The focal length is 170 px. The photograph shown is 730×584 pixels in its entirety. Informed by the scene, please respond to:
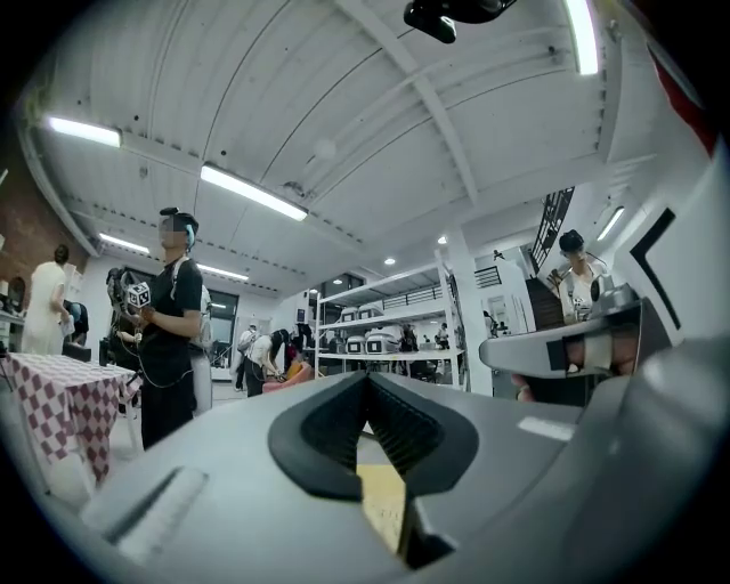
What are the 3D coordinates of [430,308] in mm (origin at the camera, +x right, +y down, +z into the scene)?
(630, 201, 1559)

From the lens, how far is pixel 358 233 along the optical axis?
2.782 meters

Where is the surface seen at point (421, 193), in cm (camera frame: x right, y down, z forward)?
(74.0, -121.4, 199.5)

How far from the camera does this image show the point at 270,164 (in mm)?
1480

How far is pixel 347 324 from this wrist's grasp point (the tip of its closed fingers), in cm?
217.9

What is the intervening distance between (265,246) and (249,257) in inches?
24.91

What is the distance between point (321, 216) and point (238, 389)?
3.943 meters

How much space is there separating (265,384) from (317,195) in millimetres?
2620

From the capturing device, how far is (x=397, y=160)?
156.0 cm

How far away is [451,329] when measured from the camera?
4.497ft

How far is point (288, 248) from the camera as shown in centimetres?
303.2

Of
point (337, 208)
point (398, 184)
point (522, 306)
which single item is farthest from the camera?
point (522, 306)

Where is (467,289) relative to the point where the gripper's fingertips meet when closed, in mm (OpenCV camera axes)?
(1164, -33, 1676)

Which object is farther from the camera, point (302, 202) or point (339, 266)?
point (339, 266)

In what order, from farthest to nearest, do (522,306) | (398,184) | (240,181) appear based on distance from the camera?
(522,306)
(398,184)
(240,181)

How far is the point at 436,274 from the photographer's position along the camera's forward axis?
5.974ft

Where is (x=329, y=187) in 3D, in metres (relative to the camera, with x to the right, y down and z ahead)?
(-0.420, -1.202, 1.879)

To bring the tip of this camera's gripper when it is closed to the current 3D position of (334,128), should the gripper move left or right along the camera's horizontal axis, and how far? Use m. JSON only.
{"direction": "left", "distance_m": 0.273}

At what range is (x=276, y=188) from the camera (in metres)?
1.795

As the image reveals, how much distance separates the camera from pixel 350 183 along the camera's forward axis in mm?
1837

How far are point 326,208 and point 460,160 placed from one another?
67.29 inches

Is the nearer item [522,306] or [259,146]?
[259,146]

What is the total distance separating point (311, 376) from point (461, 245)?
2798 millimetres

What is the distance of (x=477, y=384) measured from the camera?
145.1cm

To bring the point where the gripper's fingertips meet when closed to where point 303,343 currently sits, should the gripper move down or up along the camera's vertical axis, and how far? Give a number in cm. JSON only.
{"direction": "down", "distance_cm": 174.7}

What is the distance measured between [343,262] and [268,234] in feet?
4.945

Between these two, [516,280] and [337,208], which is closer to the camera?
[337,208]
